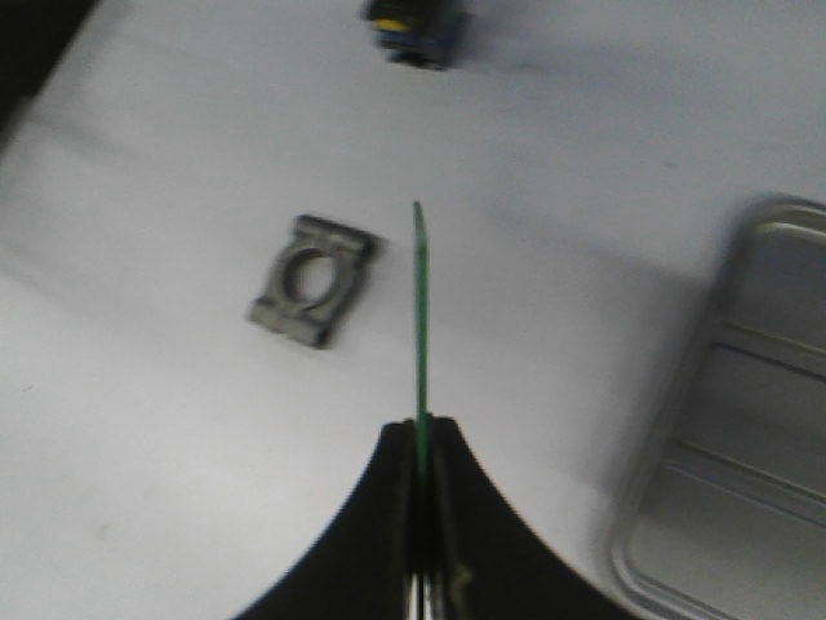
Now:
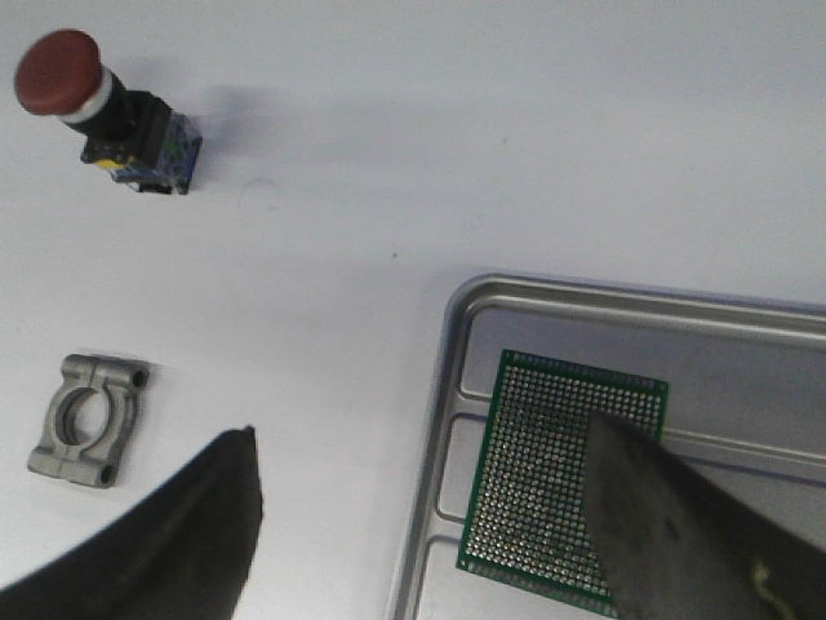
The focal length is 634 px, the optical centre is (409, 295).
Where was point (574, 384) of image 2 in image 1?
out of view
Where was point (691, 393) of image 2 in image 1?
out of view
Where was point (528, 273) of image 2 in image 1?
out of view
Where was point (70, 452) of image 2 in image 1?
[290, 309]
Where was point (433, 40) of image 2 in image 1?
out of view
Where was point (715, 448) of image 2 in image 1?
out of view
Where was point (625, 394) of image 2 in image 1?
out of view
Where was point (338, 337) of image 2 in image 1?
[582, 242]
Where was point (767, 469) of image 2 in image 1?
out of view
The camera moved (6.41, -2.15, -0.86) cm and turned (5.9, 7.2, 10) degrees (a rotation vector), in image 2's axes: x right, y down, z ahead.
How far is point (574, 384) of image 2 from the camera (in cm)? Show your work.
In image 1: out of view, so can't triangulate
Depth by eye ~ 23.7 cm
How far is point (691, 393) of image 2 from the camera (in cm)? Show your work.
In image 1: out of view, so can't triangulate
Depth by eye ~ 22.6 cm
